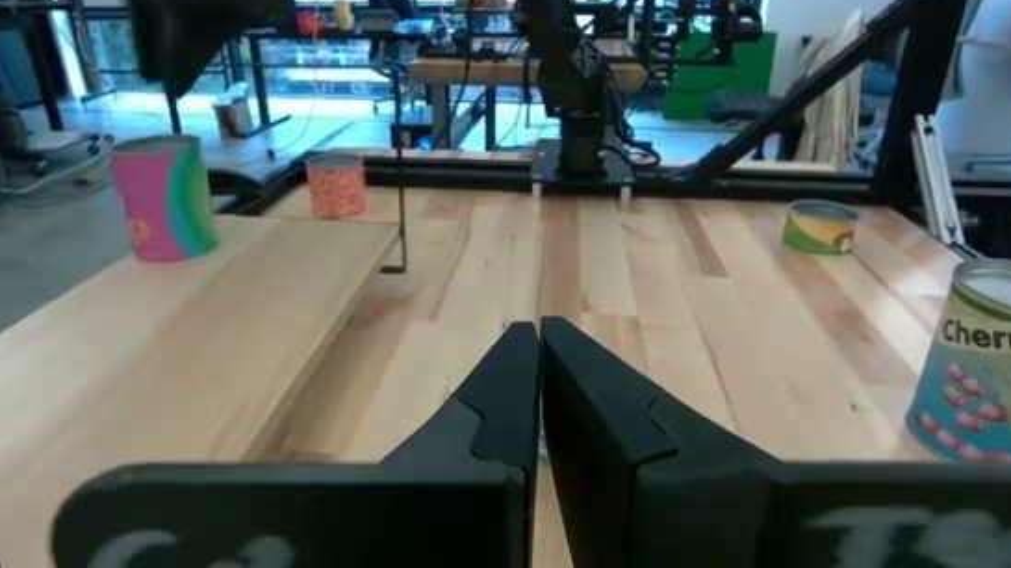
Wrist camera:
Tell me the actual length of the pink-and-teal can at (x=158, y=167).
9.3 cm
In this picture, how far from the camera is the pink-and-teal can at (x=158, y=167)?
42.5 cm
